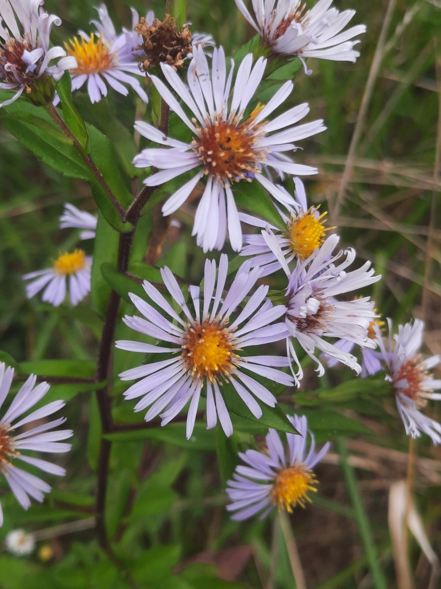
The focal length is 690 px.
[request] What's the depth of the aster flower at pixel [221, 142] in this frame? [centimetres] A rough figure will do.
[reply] 11 cm
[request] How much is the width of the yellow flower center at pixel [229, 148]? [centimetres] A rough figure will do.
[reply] 1 cm
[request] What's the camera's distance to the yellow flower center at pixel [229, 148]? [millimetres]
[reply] 106 mm
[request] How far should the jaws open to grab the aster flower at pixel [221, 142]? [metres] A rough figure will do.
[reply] 0.03 m
